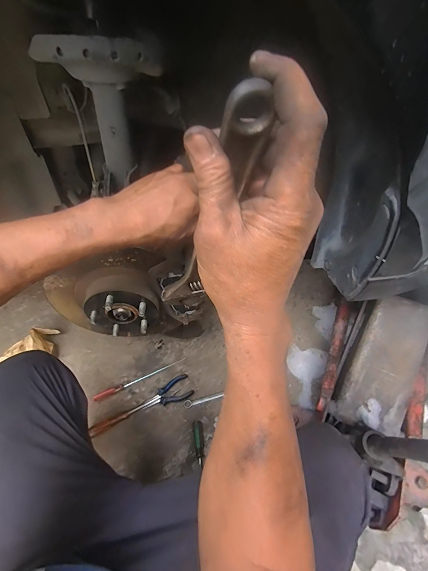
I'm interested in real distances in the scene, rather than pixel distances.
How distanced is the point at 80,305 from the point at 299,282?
729mm

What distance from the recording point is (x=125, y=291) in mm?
533

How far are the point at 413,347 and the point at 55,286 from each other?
2.395 ft

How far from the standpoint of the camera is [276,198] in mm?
159

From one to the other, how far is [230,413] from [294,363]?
27.89 inches

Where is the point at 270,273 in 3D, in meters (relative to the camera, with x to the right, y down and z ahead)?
(0.034, -0.007, 0.176)

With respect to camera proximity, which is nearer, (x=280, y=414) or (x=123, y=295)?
(x=280, y=414)

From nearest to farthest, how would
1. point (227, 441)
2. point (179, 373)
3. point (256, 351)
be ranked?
1. point (256, 351)
2. point (227, 441)
3. point (179, 373)

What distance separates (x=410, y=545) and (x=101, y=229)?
0.854 meters

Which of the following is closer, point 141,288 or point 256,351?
point 256,351

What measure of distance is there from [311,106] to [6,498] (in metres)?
0.563

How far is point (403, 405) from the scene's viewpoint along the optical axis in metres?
0.618

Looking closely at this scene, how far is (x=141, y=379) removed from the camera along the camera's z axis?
2.790ft

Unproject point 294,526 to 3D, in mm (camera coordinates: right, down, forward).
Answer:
(55, 166, 204)

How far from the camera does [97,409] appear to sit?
0.802 meters

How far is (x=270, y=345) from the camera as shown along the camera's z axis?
0.198m

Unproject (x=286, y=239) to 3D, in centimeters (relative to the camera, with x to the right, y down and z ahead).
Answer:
(4.1, -2.6, 16.7)

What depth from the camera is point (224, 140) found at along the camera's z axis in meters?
0.170

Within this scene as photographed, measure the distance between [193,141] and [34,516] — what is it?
1.673ft

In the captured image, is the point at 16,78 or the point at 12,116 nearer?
the point at 16,78

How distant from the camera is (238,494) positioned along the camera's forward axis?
0.205m

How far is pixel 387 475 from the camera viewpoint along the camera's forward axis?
0.576m

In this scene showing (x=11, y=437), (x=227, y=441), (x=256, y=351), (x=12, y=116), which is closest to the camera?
(x=256, y=351)
